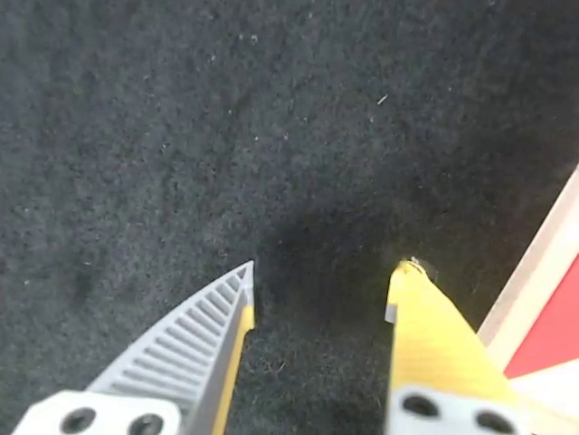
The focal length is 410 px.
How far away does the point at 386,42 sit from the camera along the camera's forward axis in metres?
0.119

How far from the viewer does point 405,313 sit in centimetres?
10.3

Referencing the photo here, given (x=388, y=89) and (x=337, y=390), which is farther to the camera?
(x=337, y=390)

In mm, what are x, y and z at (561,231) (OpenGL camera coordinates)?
(87, -6, -128)

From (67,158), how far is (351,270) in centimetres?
9.5

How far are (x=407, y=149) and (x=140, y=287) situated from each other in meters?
0.095

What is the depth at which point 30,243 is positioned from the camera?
0.132 m

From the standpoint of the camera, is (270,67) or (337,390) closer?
(270,67)

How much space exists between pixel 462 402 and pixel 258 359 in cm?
7.9

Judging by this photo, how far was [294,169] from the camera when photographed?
127 mm

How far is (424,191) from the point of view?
128 mm

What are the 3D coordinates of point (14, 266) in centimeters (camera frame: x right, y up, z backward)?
(-8.6, -1.8, -13.3)

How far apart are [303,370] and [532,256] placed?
0.271 feet

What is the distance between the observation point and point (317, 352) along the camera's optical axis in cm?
14.0

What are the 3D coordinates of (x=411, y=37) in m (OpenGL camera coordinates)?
(0.038, 0.050, -0.119)

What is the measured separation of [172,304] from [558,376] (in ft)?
0.433

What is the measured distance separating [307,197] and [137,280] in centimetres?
6.1

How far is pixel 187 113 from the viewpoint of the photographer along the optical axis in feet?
0.405

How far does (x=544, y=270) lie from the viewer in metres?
0.131

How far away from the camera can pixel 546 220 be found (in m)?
0.128
